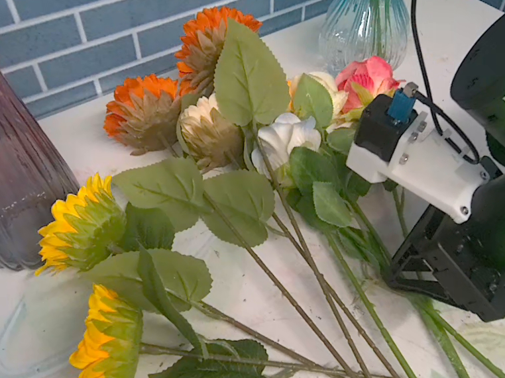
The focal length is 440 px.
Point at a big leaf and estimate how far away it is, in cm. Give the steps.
Pixel: (251, 85)
Edges: (214, 78), (280, 67)
Size in pixels = √((280 - 214)² + (78 - 67)²) = 67 px
True size ≈ 6.1 cm
Distance from the camera = focal length × true size / size in pixels = 440 × 6.1 / 67 = 40.1 cm
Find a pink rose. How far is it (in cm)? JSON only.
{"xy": [366, 77], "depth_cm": 46.7}
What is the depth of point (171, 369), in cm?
32.9
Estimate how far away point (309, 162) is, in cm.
39.8
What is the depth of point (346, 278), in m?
0.40
